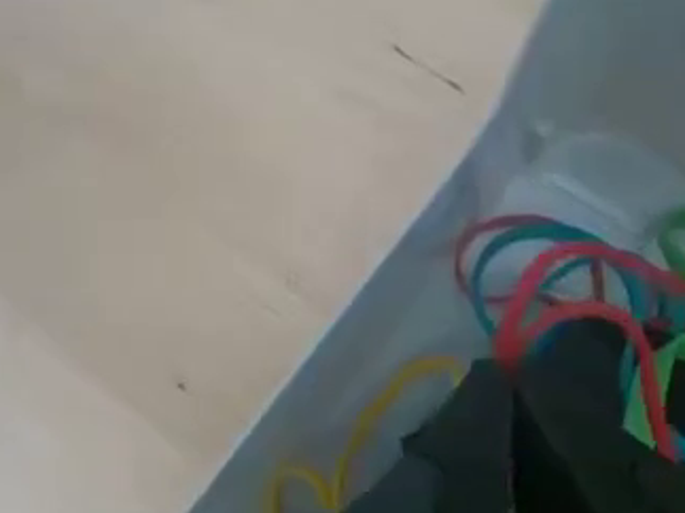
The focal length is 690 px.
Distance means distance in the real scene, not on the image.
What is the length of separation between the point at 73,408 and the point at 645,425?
0.137m

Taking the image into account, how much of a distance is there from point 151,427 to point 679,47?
0.479ft

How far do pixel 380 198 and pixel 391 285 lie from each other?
0.114 feet

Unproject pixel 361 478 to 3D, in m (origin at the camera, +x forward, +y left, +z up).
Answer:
(0.163, -0.005, -0.053)

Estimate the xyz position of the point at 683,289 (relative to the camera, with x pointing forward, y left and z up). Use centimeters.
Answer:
(14.3, -7.5, -0.7)

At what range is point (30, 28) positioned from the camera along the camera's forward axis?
0.645 feet

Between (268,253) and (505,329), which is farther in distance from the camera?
(268,253)

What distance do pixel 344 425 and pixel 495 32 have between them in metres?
0.106

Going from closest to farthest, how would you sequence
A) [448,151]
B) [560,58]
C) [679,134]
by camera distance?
1. [560,58]
2. [679,134]
3. [448,151]

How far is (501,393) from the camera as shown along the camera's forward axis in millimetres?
91

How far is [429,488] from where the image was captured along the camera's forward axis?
0.065 meters

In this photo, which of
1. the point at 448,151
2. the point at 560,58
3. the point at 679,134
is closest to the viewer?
the point at 560,58

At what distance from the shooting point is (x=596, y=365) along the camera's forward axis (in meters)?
0.131

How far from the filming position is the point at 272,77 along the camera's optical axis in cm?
18.4

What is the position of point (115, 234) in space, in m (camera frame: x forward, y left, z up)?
(0.185, 0.057, 0.005)

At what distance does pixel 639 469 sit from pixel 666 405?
0.065 meters

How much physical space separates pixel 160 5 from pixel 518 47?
3.72 inches

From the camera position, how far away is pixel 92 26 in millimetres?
194

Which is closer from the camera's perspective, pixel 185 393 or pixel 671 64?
pixel 671 64

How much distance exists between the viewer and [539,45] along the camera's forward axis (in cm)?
10.9

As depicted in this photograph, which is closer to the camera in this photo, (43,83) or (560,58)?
(560,58)

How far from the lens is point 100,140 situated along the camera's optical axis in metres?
0.189

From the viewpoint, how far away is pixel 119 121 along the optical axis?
0.620 feet
